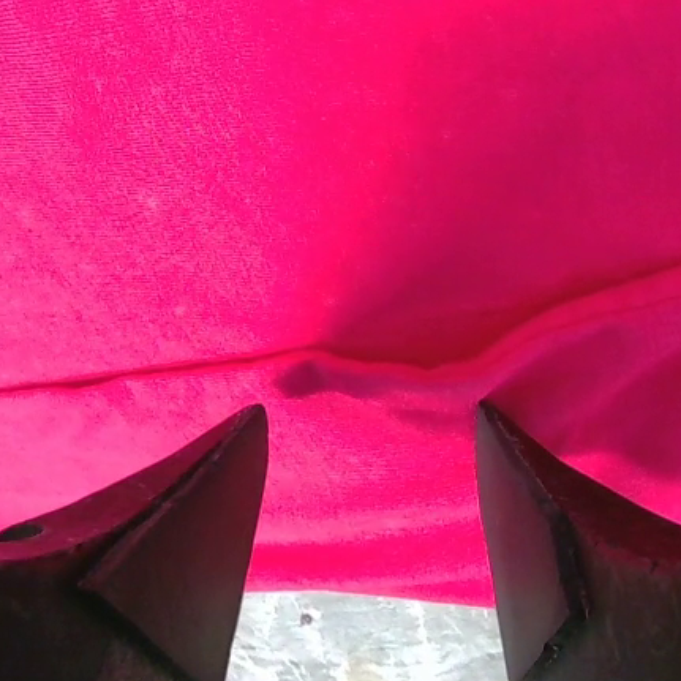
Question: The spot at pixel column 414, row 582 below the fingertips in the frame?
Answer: yes

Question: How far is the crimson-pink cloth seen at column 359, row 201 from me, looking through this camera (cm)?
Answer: 11.9

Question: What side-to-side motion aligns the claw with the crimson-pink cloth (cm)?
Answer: 0.1 left

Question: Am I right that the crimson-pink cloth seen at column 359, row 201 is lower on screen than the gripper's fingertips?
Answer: no

